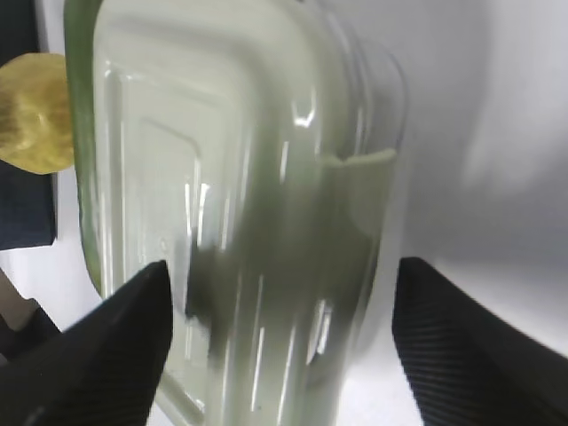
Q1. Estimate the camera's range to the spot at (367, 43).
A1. 13.9 cm

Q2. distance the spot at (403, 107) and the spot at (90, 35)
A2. 14.0 cm

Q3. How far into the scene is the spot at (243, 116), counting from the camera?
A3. 9.4 cm

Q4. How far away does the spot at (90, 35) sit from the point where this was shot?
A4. 19.1 cm

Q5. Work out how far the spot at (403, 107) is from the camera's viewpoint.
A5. 13.5 cm

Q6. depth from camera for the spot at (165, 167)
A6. 12.1 cm

